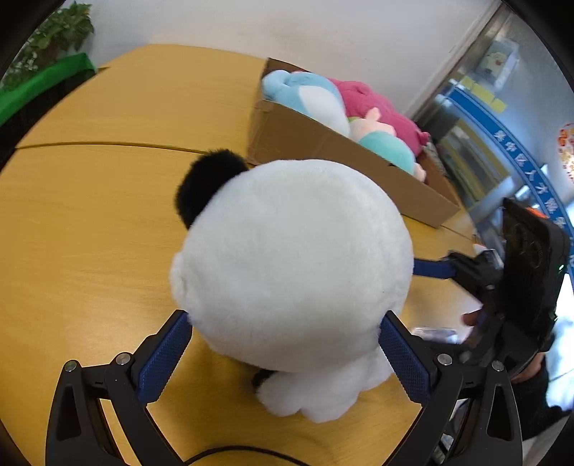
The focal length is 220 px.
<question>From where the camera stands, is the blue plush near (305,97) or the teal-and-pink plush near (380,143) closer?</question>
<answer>blue plush</answer>
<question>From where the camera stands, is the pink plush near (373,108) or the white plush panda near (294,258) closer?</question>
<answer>white plush panda</answer>
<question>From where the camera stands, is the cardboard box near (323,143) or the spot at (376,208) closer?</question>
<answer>spot at (376,208)</answer>
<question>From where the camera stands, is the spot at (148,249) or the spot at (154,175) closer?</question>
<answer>spot at (148,249)</answer>
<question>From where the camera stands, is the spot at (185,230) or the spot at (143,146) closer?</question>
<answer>spot at (185,230)</answer>
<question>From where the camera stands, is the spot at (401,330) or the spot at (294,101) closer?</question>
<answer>spot at (401,330)</answer>
